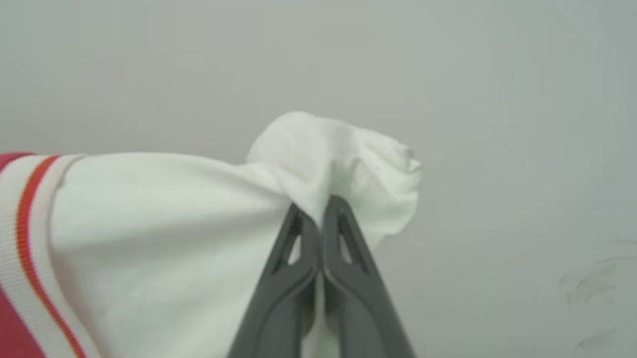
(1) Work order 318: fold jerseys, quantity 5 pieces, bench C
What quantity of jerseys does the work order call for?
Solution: 5 pieces
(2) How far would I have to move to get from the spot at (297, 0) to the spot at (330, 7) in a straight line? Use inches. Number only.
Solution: 1.2
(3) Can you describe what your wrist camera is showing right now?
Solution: My dark gripper jaws are pinching a piece of white fabric, which bunches up beyond the tips. To the left the fabric meets a ribbed striped band and some red material. Behind it all is a plain, pale grey surface with a few faint marks at the right.
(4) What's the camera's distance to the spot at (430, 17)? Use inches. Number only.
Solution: 15.8
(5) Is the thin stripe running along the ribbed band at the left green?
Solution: No, the thin stripe on the ribbed band is reddish-orange.
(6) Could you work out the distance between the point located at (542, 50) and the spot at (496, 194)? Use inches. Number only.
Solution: 6.0
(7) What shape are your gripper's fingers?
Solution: Long and tapered, narrowing at the tips
